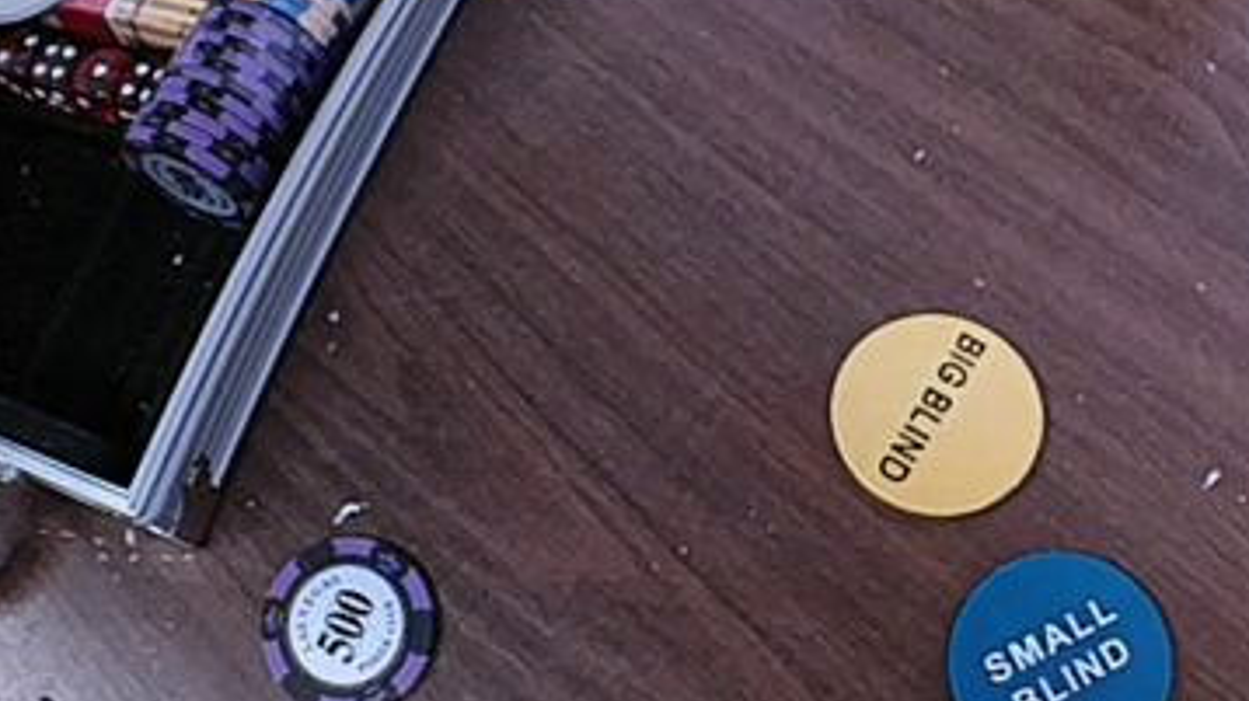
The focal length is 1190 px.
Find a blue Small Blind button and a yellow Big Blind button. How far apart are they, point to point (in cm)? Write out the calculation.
Blue Small Blind button: at (1062, 664), depth ≈ 23.7 cm
Yellow Big Blind button: at (936, 420), depth ≈ 26.0 cm
Difference across the image ≈ 5.6 cm
Depth difference = 26.0 - 23.7 = 2.3 cm
Total distance = sqrt(difference across the image^2 + depth difference^2) = sqrt(5.6^2 + 2.3^2) = 6.1 cm
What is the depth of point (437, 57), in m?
0.301
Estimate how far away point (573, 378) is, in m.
0.265
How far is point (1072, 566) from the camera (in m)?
0.247
